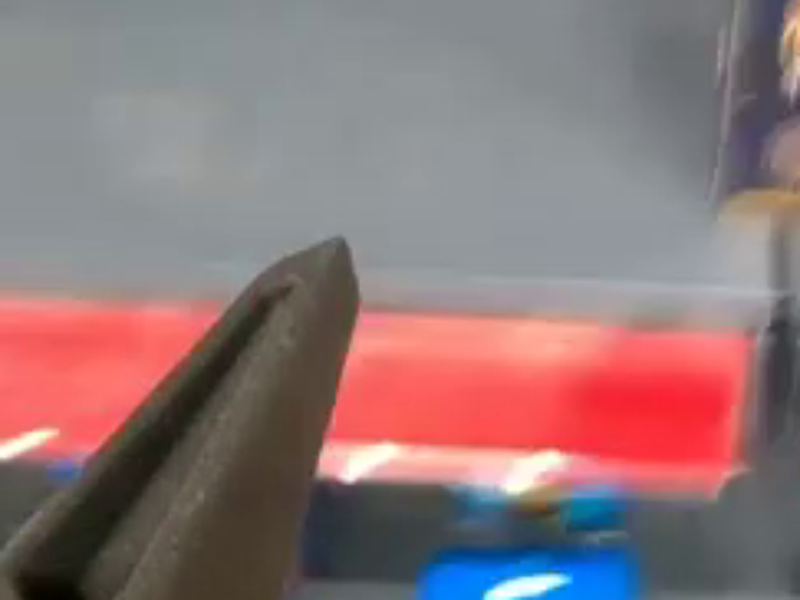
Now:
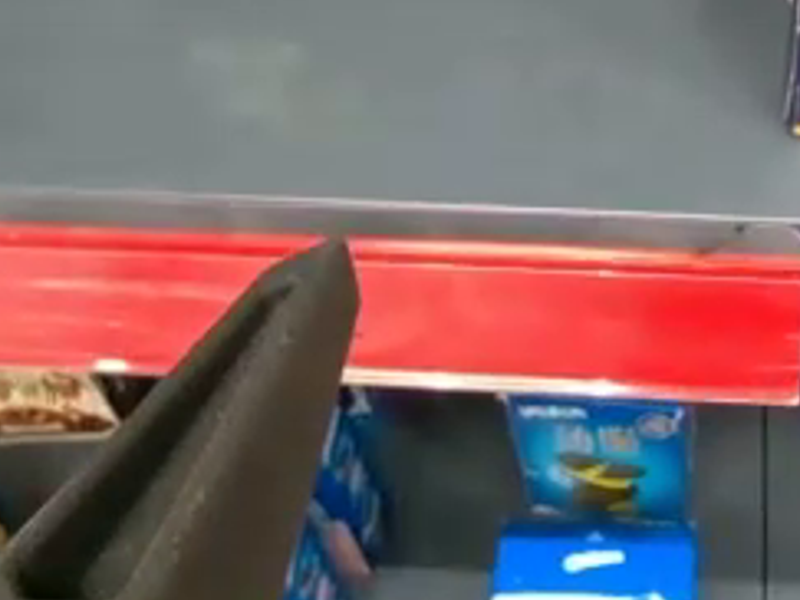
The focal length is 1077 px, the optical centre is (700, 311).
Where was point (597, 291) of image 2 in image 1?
[526, 368]
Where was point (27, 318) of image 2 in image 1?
out of view
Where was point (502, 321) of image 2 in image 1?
[427, 396]
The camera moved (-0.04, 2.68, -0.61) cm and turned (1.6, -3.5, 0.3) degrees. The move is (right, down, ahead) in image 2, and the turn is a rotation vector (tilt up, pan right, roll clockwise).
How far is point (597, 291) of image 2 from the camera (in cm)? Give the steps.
Match in image 1: (526, 368)
Lens distortion: small
Corrected for the turn = (526, 368) rotated by (-1.6, 3.5, -0.3) degrees = (593, 398)
Shift in y = 398 - 291 = 107 px
Pixels from centre = 398 - 311 = 87 px
Depth = (focal length * move down - pixels from centre * move ahead) / shift = (1077 * 2.68 - 87 * (-0.61)) / 107 = (2886.36 - (-53.07)) / 107 = 2939.43 / 107 = 27.5 cm
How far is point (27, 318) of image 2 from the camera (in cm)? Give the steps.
Match in image 1: out of view, so can't triangulate
Estimated depth: about 28.0 cm
